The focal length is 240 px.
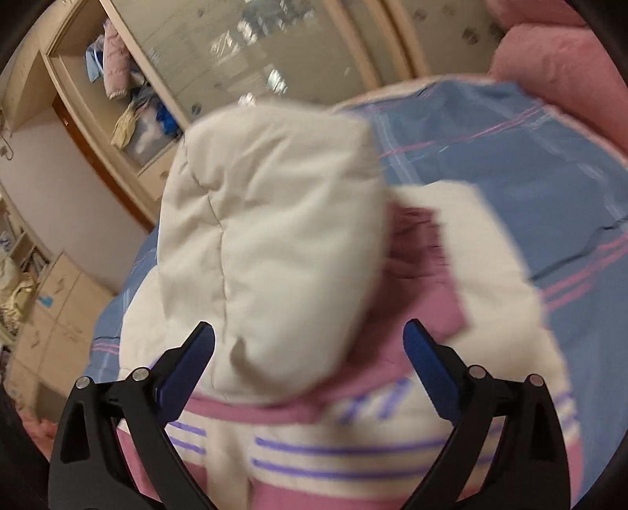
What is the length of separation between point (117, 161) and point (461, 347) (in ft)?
5.24

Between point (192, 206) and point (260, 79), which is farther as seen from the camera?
point (260, 79)

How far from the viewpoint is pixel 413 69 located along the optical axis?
2.225 ft

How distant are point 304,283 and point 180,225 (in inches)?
3.66

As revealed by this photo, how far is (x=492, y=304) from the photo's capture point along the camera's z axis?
0.13m

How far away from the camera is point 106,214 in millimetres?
1591

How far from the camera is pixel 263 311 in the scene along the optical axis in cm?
13.0

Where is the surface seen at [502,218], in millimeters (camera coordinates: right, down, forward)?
(220, -42, 210)

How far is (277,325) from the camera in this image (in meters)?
0.13

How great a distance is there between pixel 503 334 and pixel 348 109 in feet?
2.55

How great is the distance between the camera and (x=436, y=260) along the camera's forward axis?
18.2 cm

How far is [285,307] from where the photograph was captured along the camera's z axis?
0.13 m

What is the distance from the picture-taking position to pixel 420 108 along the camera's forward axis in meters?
0.48

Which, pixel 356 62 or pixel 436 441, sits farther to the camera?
pixel 356 62

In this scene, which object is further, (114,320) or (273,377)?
(114,320)

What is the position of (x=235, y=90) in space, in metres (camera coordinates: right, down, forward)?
(-0.298, -0.655, 0.765)

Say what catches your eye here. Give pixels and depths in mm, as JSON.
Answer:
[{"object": "hood", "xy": [270, 243], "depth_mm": 131}]

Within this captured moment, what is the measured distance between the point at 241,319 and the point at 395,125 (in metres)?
0.53
